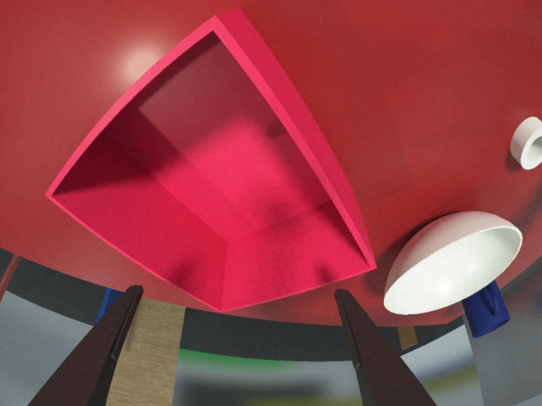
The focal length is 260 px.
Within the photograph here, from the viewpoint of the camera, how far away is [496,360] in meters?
0.441

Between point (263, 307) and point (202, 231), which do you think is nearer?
point (202, 231)

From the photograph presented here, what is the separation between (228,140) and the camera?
190 mm

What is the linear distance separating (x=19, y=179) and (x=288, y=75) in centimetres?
31.1

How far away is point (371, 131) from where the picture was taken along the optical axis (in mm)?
187

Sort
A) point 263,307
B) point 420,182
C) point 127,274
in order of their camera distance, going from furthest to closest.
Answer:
point 263,307 → point 127,274 → point 420,182

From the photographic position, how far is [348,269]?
0.591ft

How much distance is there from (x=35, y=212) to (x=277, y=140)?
1.046 ft

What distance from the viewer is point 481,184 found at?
0.222 meters

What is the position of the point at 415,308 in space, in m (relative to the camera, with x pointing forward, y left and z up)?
(0.304, -0.199, -0.143)

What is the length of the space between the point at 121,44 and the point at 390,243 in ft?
1.059

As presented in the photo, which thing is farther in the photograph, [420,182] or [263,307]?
[263,307]

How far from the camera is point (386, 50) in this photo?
0.469ft

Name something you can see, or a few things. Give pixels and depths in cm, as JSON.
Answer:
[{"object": "bin", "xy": [218, 176], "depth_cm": 21.3}, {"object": "mug", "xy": [485, 310], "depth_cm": 33.8}, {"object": "bowl", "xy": [452, 263], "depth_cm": 30.4}]

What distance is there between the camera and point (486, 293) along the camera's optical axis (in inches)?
13.95

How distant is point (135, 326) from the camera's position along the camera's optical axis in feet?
6.758

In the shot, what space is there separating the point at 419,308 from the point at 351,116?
28.3 cm

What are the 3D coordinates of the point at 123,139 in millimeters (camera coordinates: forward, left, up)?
(184, 117, 51)
